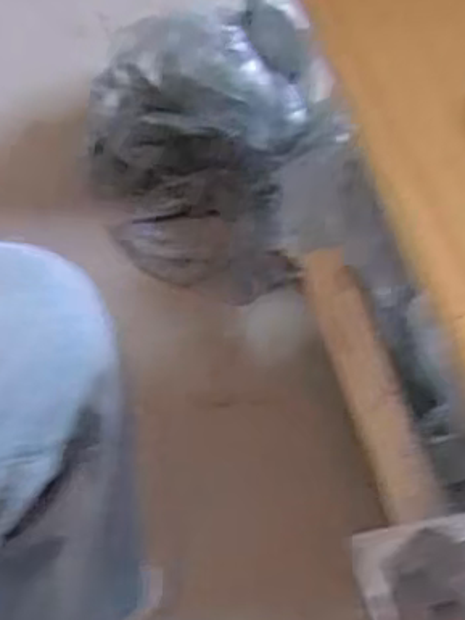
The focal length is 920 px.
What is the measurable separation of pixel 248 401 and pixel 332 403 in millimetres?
98

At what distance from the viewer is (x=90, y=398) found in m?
0.518

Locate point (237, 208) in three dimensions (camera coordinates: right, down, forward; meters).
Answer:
(0.007, -0.133, 1.269)

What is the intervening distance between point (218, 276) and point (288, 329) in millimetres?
137

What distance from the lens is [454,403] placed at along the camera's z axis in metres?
0.915

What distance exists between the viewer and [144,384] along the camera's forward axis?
42.65 inches

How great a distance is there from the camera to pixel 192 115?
1212 millimetres

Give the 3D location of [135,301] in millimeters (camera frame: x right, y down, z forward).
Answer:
(-119, -7, 1158)

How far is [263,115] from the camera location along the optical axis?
121.8 cm

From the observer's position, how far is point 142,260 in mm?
1194

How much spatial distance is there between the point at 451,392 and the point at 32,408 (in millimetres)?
545

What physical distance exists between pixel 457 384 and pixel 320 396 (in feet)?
0.606

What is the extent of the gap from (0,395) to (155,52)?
0.819 m

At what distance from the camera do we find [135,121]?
4.052ft

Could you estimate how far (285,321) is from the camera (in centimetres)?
111.2

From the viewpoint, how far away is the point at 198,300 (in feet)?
3.843

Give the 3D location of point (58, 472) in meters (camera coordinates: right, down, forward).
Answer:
(-0.099, 0.093, 0.517)
